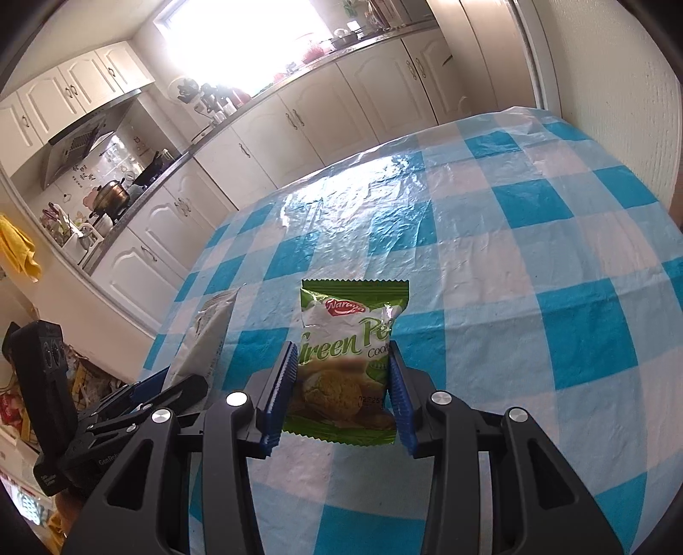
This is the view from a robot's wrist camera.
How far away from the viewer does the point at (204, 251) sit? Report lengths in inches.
approx. 16.1 in

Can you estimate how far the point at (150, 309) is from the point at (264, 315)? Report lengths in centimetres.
approx. 137.0 cm

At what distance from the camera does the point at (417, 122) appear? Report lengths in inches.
approx. 53.7 in

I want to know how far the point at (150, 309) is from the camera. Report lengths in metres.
approx. 1.158 m

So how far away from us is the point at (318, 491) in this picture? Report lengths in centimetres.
approx. 10.5 cm

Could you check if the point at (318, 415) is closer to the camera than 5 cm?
nope

